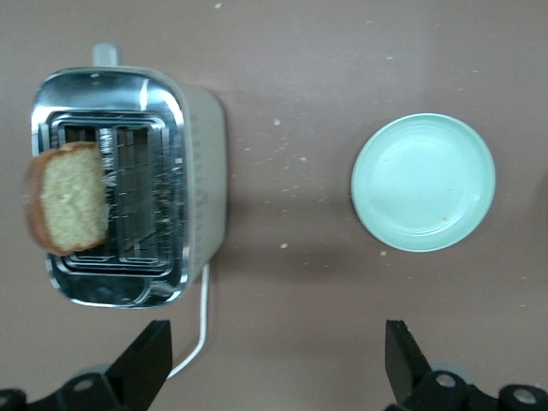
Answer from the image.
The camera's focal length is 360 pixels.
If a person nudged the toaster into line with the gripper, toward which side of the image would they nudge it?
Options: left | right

right

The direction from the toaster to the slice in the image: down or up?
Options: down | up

down

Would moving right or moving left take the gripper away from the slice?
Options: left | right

right

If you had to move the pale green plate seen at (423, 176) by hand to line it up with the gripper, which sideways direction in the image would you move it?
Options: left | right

left

